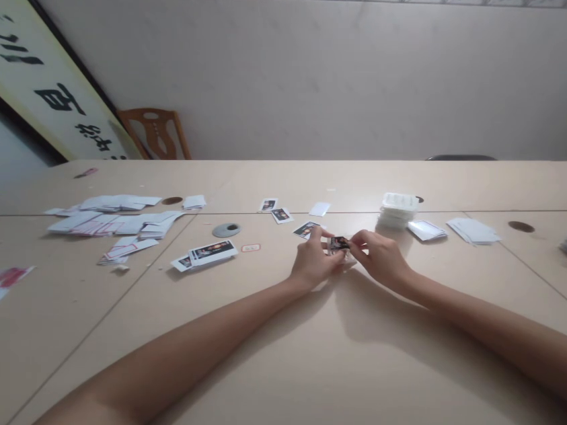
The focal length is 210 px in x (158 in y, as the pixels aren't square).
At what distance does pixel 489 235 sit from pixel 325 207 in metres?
0.402

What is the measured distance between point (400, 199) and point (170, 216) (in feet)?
1.837

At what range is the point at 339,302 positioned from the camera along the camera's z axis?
0.319m

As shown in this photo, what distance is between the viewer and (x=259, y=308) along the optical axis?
0.275 metres

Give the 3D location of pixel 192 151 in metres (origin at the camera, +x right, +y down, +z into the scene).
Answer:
(-0.750, -0.696, 2.042)

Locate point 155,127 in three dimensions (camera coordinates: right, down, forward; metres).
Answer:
(-0.985, -0.902, 1.964)

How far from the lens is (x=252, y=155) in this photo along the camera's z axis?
1939mm

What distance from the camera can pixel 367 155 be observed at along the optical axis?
5.772 ft

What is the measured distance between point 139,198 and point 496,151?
8.434ft

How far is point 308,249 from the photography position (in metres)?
0.337

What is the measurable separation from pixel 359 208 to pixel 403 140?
1.591m

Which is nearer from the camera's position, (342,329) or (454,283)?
(342,329)

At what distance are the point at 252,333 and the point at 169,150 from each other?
219.9 cm

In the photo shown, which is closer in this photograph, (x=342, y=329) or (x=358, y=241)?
(x=342, y=329)

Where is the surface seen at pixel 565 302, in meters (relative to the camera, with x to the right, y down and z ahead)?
(0.447, 0.191, 0.252)

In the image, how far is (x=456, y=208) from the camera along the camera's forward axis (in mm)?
525

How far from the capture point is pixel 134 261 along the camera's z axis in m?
0.473

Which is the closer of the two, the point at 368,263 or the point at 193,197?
the point at 368,263

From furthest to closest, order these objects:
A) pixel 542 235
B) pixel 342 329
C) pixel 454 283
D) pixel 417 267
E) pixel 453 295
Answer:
pixel 542 235
pixel 417 267
pixel 454 283
pixel 342 329
pixel 453 295

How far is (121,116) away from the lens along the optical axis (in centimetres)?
196.8

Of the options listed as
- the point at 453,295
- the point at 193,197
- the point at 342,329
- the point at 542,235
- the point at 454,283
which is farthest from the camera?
the point at 193,197

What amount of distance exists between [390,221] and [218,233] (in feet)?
1.293

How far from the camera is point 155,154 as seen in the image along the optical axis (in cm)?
213.8
